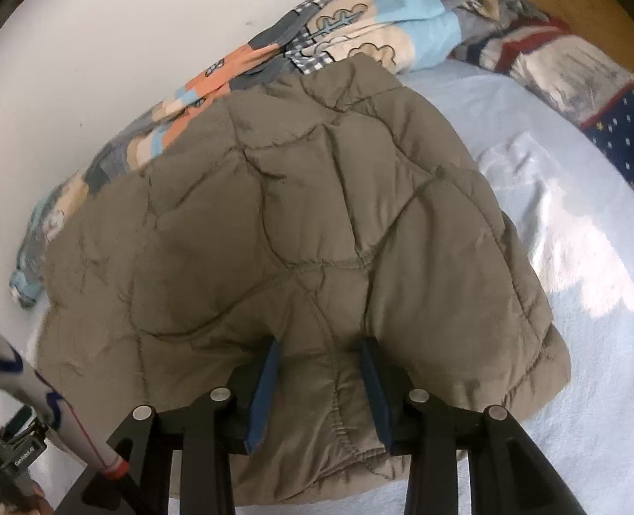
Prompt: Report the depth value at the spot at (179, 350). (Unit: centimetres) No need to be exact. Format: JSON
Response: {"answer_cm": 11}

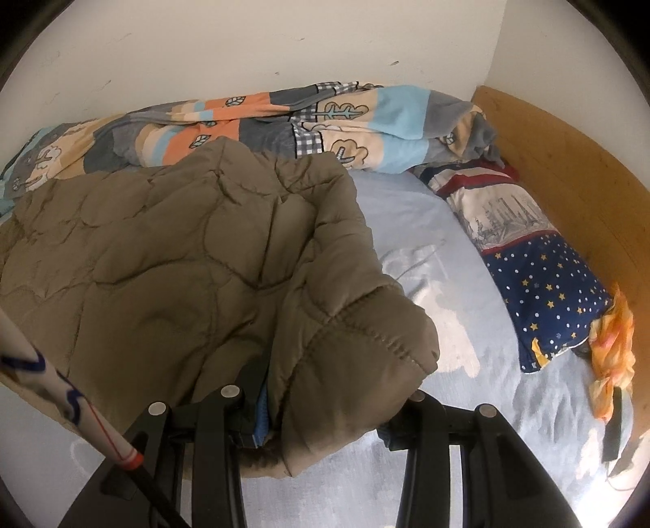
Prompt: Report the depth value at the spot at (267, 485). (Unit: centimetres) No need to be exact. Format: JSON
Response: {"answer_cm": 15}

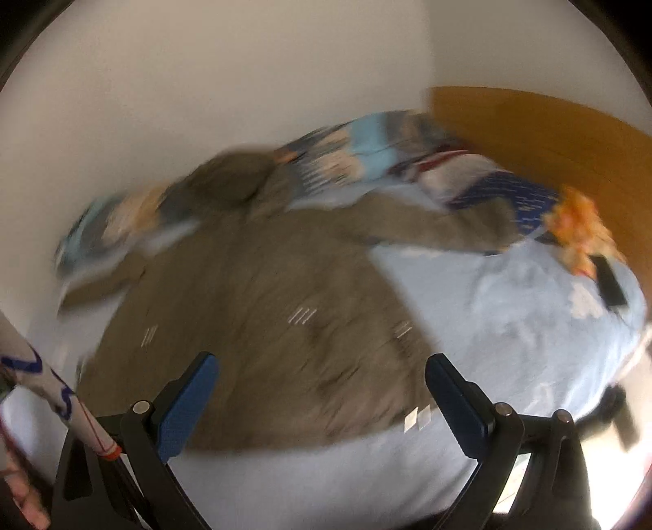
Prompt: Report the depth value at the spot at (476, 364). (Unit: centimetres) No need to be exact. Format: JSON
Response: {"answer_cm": 28}

